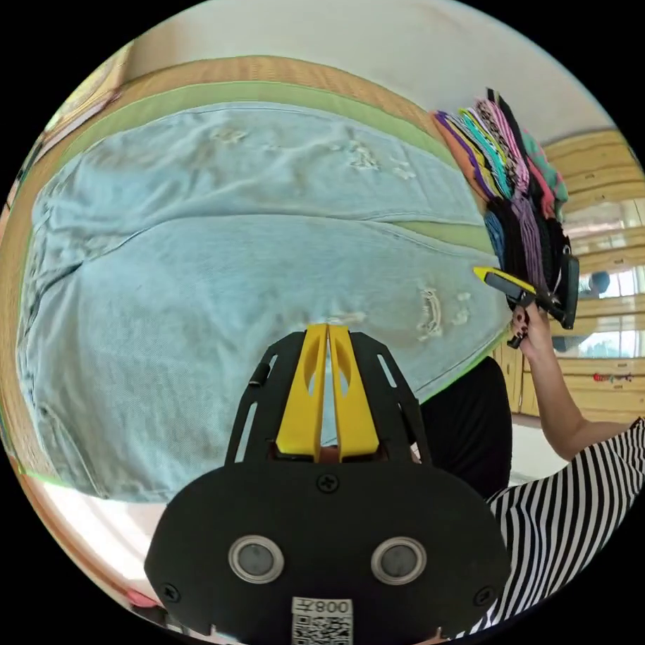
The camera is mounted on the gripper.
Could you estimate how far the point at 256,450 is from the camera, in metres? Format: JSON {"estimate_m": 0.058}
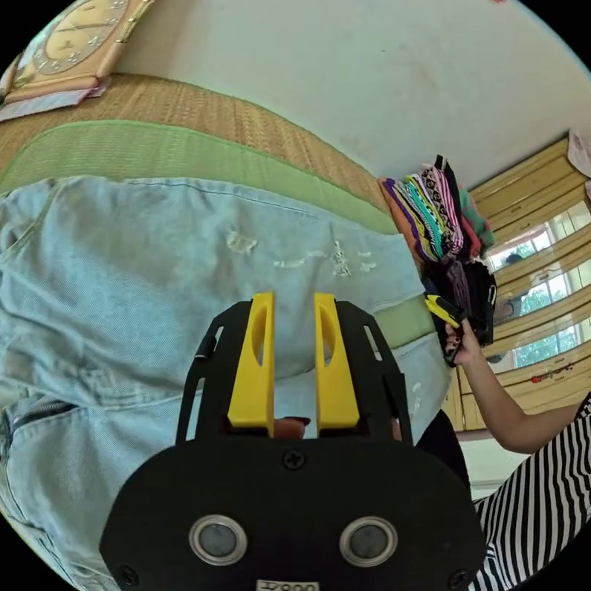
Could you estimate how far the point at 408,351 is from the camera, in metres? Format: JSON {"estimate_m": 0.577}
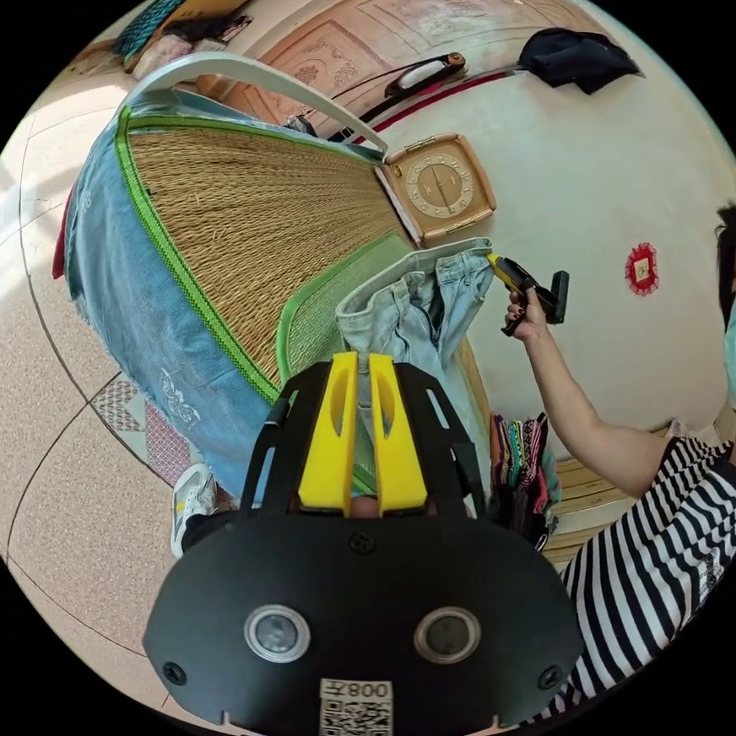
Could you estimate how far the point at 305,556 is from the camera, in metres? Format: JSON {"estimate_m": 0.045}
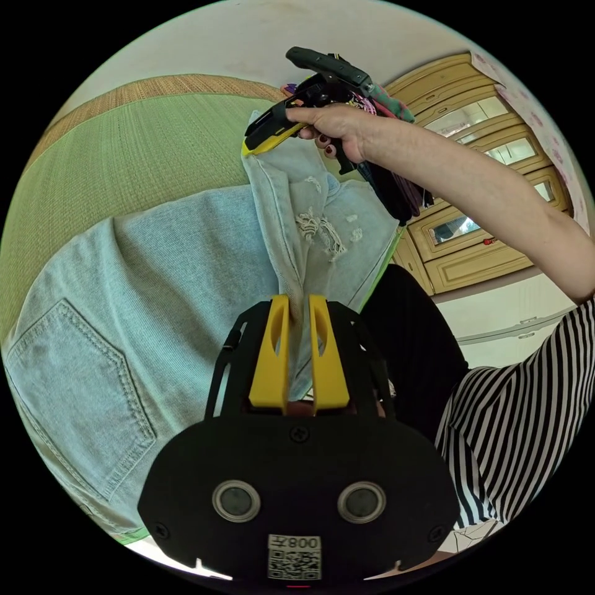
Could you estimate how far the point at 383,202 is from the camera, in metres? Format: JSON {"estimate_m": 0.717}
